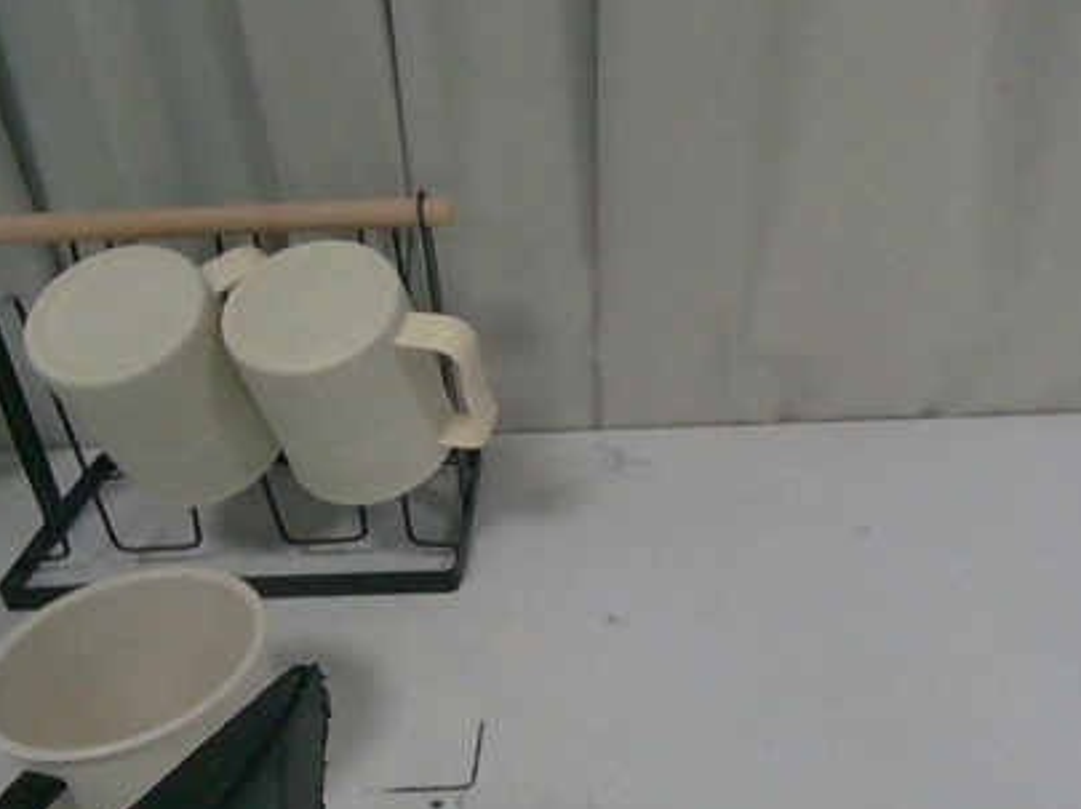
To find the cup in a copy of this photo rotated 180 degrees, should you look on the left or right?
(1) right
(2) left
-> (1)
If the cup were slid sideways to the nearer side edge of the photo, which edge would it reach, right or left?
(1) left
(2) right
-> (1)
